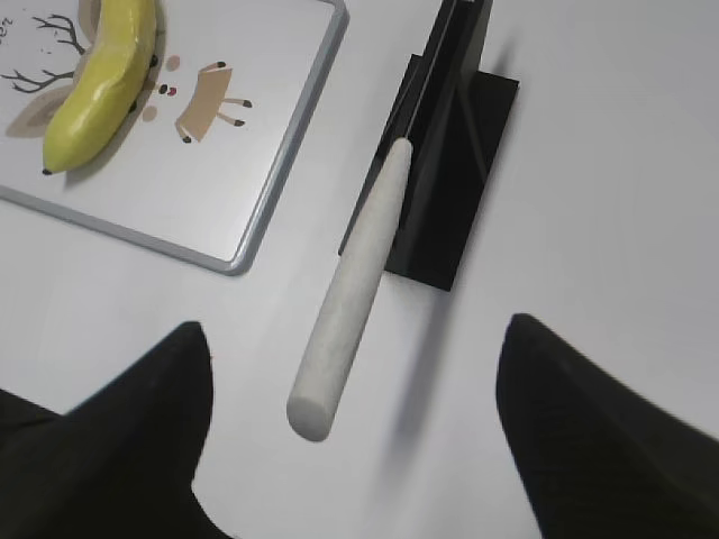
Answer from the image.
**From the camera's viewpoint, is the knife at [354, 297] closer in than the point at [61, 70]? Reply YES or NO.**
YES

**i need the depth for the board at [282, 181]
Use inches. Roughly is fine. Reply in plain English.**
The board at [282, 181] sits 15 in from the camera.

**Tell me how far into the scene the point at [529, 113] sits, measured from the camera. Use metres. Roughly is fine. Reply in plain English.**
The point at [529, 113] lies at roughly 0.38 m from the camera.

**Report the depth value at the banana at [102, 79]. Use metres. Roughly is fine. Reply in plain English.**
The camera sees the banana at [102, 79] at a depth of 0.38 m.

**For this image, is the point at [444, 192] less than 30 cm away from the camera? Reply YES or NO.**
NO

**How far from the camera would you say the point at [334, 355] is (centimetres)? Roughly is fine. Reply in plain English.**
The depth of the point at [334, 355] is 21 cm.

